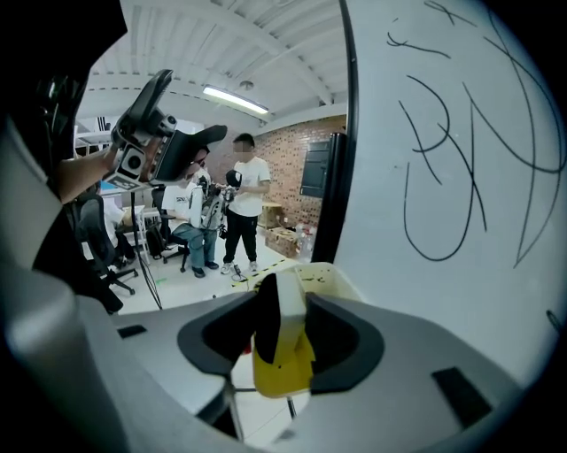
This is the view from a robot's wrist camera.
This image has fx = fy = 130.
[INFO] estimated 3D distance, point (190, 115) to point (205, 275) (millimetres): 3065
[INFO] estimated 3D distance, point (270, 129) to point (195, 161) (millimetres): 3443
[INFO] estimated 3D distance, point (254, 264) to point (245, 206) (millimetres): 783
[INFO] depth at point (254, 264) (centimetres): 170.4
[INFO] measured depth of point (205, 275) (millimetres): 1467
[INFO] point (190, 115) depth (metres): 1.973
